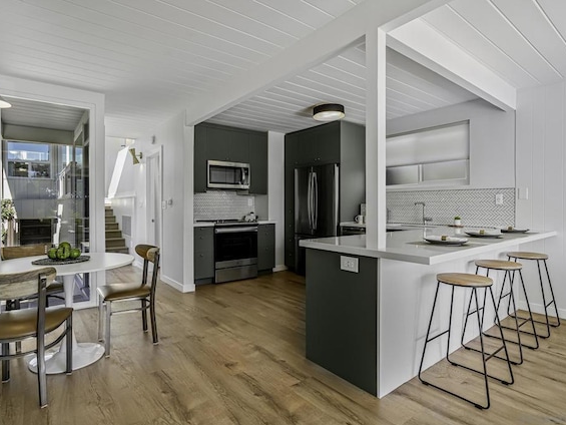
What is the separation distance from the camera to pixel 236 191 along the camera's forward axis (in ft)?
19.1

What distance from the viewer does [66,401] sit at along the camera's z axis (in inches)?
79.1

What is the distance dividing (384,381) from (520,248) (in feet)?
8.99

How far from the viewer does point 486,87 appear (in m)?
3.29

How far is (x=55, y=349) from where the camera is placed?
8.96ft

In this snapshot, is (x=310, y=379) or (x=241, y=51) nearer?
(x=310, y=379)

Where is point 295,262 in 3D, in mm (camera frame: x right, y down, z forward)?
(201, 850, 5824)

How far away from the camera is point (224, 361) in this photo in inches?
100

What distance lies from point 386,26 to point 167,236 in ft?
13.8

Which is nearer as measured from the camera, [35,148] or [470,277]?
[470,277]

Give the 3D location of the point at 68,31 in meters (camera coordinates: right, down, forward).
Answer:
(-1.62, -1.37, 2.53)

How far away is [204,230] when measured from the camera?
16.4 ft

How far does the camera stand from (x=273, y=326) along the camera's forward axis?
3.30 m

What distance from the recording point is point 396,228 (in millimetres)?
4612

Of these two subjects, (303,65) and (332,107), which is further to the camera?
(332,107)

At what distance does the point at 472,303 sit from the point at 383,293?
4.75 ft

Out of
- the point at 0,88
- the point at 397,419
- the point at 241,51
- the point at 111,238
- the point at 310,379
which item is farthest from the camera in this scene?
the point at 111,238

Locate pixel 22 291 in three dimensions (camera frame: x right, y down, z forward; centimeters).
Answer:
(-148, 45, 189)

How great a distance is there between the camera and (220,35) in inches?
103

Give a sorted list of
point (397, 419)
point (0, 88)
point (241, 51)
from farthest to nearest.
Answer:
point (0, 88)
point (241, 51)
point (397, 419)

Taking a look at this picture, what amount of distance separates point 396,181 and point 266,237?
223cm

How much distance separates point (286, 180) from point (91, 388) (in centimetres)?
451

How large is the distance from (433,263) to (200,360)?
181 centimetres
